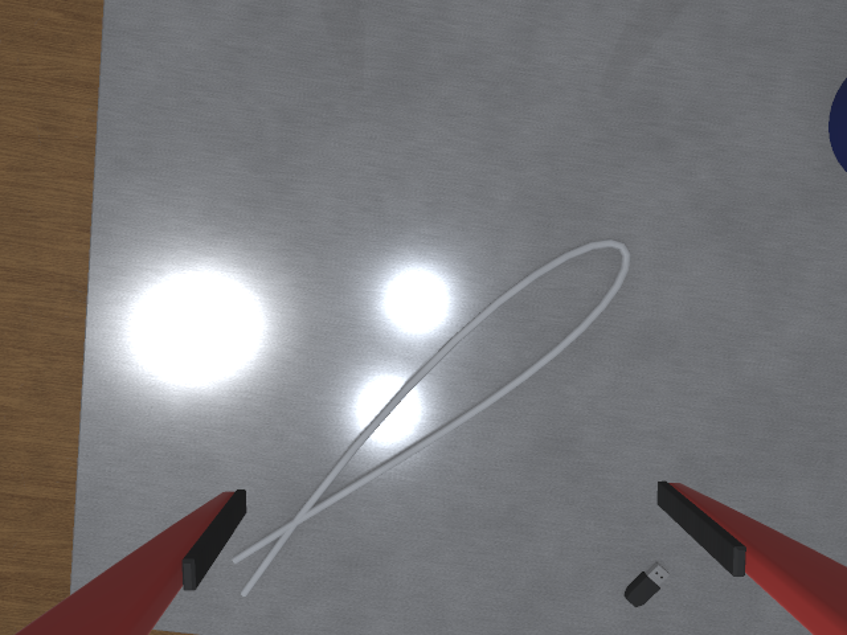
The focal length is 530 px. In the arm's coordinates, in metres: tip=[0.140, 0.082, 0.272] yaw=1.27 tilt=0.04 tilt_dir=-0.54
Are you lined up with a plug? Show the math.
Plug: pixel (646, 585)
Where the gripper would land: (426, 331)
Error right in the image ~ 0.161 m
Error up in the image ~ -0.189 m
Image right, in the arm's axes = (cos(yaw), sin(yaw)) = (cos(1.27), sin(1.27)) = (0.296, 0.955)
Image up, in the arm's axes = (-sin(yaw), cos(yaw)) = (-0.955, 0.296)
Move = error right * image right + error up * image up = 0.161 * (0.296, 0.955) + (-0.189) * (-0.955, 0.296) = (0.228, 0.098) m
Target = tip + move = (0.140, 0.082) + (0.228, 0.098) = (0.368, 0.180) m
Length of the move = sqrt(0.228**2 + 0.098**2) = 0.248 m
Lined up (within 0.02 m)? 0.248 >= 0.02, so no
